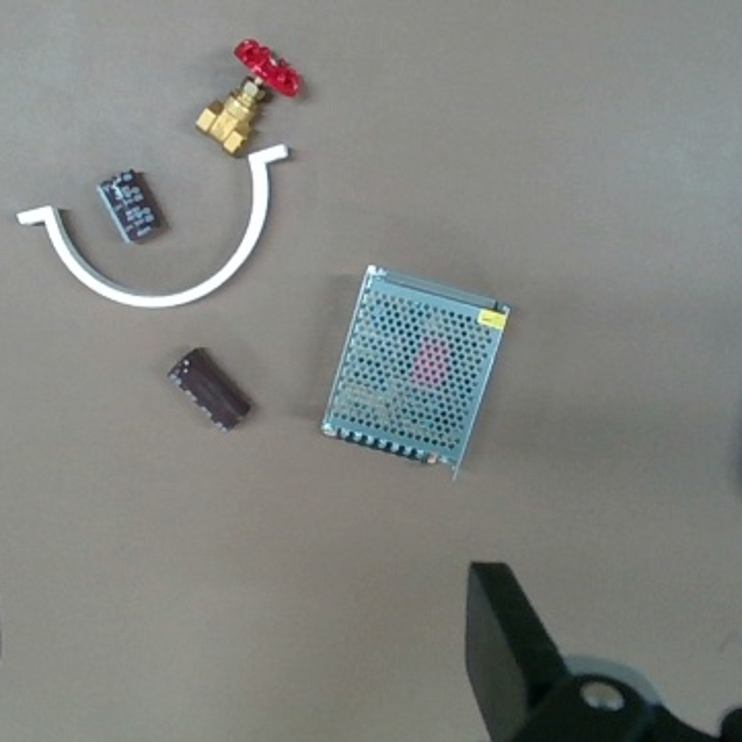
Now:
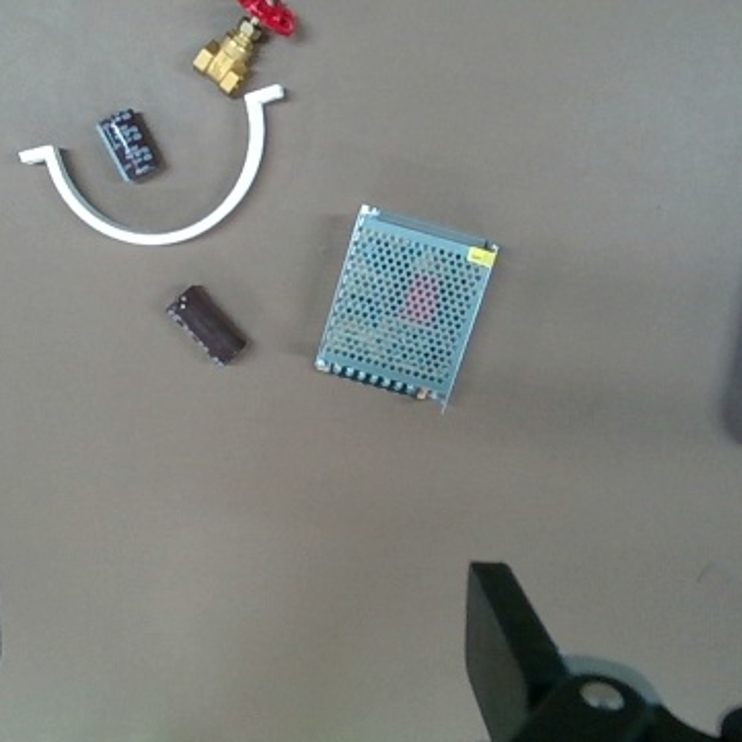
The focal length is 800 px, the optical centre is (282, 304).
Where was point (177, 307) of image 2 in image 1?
[180, 371]
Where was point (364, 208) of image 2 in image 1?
[371, 269]
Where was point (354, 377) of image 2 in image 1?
[362, 442]
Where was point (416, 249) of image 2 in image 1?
[425, 311]
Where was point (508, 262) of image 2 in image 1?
[519, 323]
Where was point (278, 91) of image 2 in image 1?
[282, 151]
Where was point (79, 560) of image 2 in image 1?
[76, 633]
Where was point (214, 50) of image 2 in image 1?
[217, 110]
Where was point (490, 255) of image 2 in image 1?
[501, 317]
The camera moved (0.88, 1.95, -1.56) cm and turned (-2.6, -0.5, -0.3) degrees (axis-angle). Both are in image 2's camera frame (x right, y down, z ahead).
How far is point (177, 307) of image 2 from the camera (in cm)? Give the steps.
Match in image 1: (180, 371)
Lens distortion: small
Without the rotation = (180, 371) rotated by (2.6, 0.5, 0.3) degrees = (187, 334)
Shift in y = 334 - 307 = 27 px
Pixels from centre = 334 - 304 = 30 px
Depth = (focal length * move down - pixels from centre * move ahead) / shift = (800 * 1.95 - 30 * (-1.56)) / 27 = (1560 - (-46.8)) / 27 = 1606.8 / 27 = 59.5 cm
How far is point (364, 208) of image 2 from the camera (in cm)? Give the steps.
Match in image 1: (371, 269)
Lens distortion: small
Without the rotation = (371, 269) rotated by (2.6, 0.5, 0.3) degrees = (379, 233)
Shift in y = 233 - 208 = 25 px
Pixels from centre = 233 - 304 = -71 px
Depth = (focal length * move down - pixels from centre * move ahead) / shift = (800 * 1.95 - (-71) * (-1.56)) / 25 = (1560 - 110.76) / 25 = 1449.24 / 25 = 58.0 cm
